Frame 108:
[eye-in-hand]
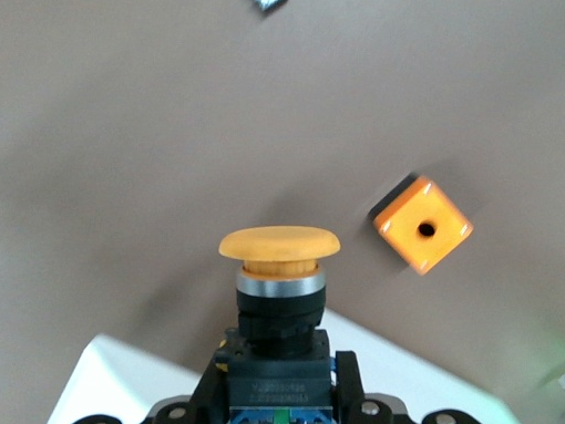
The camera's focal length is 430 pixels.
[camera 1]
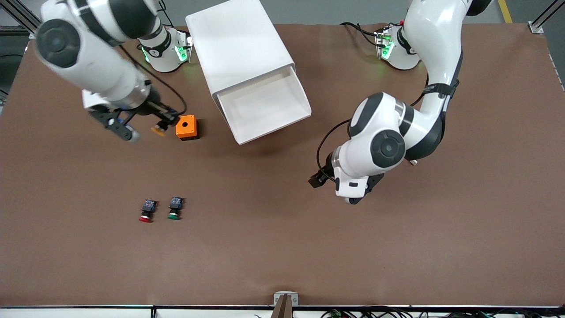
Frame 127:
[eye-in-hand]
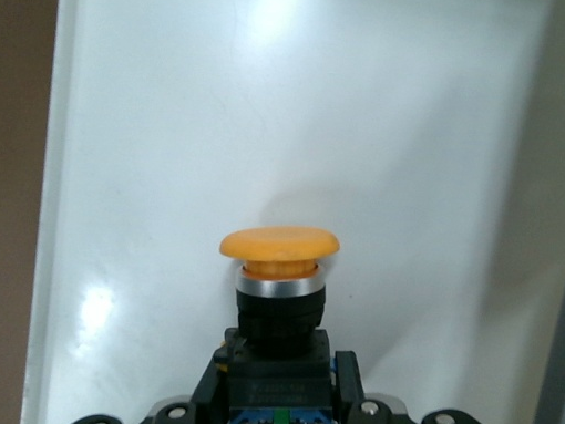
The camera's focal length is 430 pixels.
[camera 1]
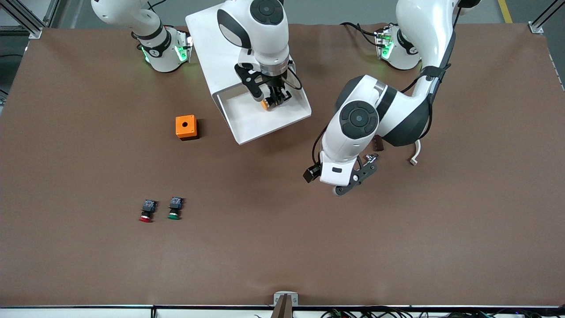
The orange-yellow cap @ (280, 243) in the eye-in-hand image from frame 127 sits 5.6 inches from the camera.
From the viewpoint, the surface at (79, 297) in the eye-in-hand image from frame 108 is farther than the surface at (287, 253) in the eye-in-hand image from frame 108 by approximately 16.1 inches.
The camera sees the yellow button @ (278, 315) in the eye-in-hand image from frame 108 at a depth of 5.4 inches.
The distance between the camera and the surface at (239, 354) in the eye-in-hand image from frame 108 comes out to 5.7 inches.
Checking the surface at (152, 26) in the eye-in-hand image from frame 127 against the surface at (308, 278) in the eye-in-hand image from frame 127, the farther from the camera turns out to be the surface at (152, 26) in the eye-in-hand image from frame 127.
